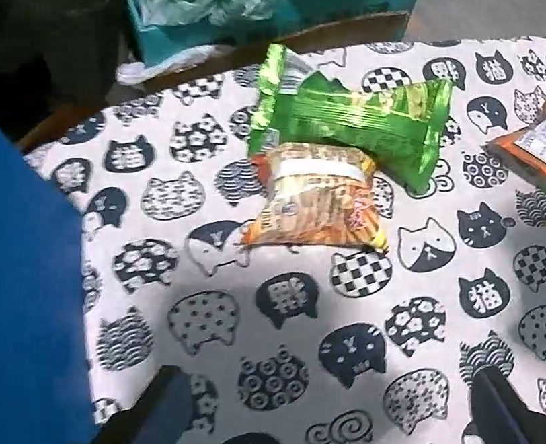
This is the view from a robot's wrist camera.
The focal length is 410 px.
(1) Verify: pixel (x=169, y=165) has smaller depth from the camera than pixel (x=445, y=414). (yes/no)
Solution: no
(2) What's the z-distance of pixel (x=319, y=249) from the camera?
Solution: 26.4cm
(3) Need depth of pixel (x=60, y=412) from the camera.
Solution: 17.3cm
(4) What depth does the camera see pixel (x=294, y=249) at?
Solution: 26.4cm
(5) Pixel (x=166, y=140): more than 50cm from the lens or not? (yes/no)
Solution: no
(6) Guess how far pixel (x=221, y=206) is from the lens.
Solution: 27.5cm
